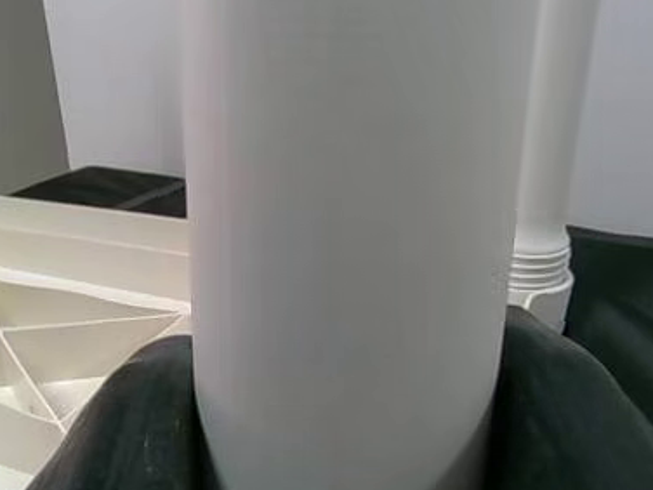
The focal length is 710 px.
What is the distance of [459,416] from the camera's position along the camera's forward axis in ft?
0.218

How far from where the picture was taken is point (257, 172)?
2.39 inches

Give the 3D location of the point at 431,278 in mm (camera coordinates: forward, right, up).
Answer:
(62, 9, -3)

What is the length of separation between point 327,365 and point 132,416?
2.0 centimetres

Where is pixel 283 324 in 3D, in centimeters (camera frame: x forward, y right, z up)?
(6.2, -0.4, -0.7)

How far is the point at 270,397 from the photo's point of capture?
0.064 meters

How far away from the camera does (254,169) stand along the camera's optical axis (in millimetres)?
61

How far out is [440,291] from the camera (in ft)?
0.204

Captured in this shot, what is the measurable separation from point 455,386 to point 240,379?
20mm

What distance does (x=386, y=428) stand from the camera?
0.064 metres

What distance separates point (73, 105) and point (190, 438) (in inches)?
33.40

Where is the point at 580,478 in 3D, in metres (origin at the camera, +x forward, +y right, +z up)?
(0.061, 0.022, -0.020)

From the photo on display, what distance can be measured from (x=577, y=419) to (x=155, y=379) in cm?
4.1

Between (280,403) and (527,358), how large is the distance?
2.6 centimetres

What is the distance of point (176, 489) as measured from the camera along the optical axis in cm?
6.2

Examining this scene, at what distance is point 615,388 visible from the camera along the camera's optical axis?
69 mm

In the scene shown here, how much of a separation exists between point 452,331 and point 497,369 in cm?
1.0

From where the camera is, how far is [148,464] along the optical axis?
0.196 ft
